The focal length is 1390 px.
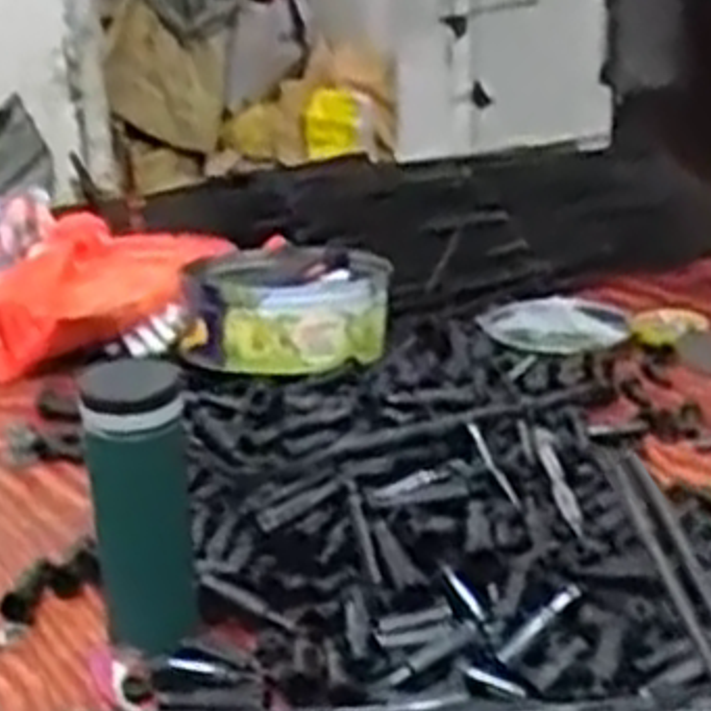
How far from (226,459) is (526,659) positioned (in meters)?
0.337

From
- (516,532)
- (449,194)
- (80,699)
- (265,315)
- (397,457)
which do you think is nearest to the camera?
(80,699)

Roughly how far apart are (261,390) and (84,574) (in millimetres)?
287

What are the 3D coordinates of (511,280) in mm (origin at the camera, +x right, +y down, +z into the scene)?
(163, -78, 1535)

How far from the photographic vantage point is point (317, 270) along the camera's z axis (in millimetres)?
1364

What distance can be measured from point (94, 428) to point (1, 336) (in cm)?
57.4

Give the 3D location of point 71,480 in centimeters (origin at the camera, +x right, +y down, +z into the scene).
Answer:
(-23.8, 10.5, 115.1)

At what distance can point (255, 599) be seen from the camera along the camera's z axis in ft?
2.975

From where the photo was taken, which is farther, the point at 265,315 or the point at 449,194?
the point at 449,194

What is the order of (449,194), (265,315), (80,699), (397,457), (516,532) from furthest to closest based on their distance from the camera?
(449,194)
(265,315)
(397,457)
(516,532)
(80,699)

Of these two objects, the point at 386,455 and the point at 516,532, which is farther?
the point at 386,455

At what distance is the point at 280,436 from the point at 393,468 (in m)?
0.125

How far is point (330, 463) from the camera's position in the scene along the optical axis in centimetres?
104.6

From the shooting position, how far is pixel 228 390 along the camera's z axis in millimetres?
1235

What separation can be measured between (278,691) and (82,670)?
135mm

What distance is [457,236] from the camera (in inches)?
62.45

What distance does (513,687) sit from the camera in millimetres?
815

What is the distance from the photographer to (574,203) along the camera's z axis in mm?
1862

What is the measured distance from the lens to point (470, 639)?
0.854m

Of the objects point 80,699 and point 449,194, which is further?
point 449,194

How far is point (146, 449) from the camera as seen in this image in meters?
0.819

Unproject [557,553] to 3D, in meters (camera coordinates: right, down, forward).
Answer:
(0.126, 0.126, 0.904)

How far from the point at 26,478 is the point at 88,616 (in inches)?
9.80
